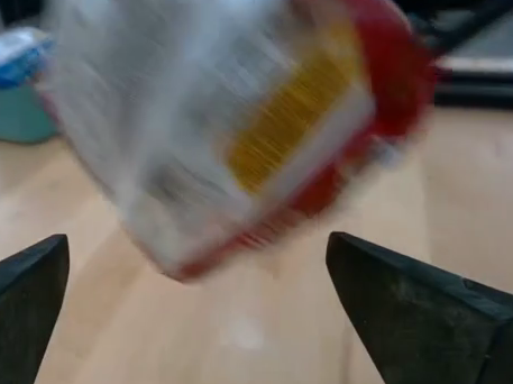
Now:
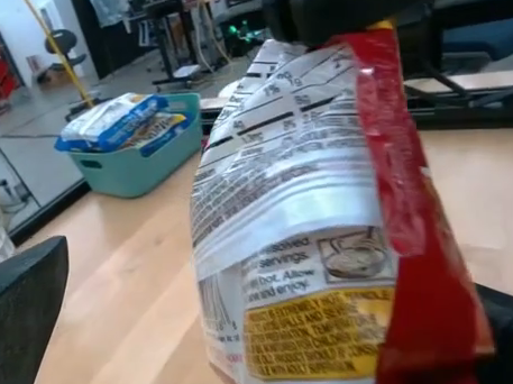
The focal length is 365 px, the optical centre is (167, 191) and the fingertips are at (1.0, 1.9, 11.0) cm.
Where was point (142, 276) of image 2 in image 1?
[33, 221]
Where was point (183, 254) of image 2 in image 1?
[80, 197]
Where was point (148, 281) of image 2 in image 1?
[40, 224]
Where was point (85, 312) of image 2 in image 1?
out of view
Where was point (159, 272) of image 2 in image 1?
[53, 215]
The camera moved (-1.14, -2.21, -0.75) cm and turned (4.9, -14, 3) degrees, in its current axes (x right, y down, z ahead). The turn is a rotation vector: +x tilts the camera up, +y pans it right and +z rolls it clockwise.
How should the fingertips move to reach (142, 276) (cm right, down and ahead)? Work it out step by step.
Match in image 1: (33, 221)
Lens distortion: small
Without the rotation = (33, 221) rotated by (-4.9, 14, -3) degrees = (129, 255)
Disparity in y = 255 - 276 = -21 px
Pixels from centre = 255 - 191 = 64 px
Depth = (focal length * move down - pixels from centre * move ahead) / disparity = (365 * (-2.21) - 64 * (-0.75)) / (-21) = (-806.65 - (-48)) / (-21) = -758.65 / (-21) = 36.1 cm
Right of the camera: about -2.6 cm
Down from the camera: about 8.5 cm
From the fingertips = (right, down, depth) - fingertips = (-2.6, 8.5, 36.1) - (1.0, 1.9, 11.0) = (-3.6, 6.6, 25.1) cm
Is that point where the fingertips would close? no
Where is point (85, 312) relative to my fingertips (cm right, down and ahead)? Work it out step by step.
Match in image 1: out of view, so can't triangulate
Estimated depth: about 34.1 cm
Right of the camera = (x - centre x) * depth / focal length = (85 - 167) * 34.1 / 365 = -7.7 cm
Down from the camera = (y - centre y) * depth / focal length = (312 - 191) * 34.1 / 365 = 11.3 cm
From the fingertips = (right, down, depth) - fingertips = (-7.7, 11.3, 34.1) - (1.0, 1.9, 11.0) = (-8.7, 9.4, 23.1) cm
Is that point where the fingertips would close? no
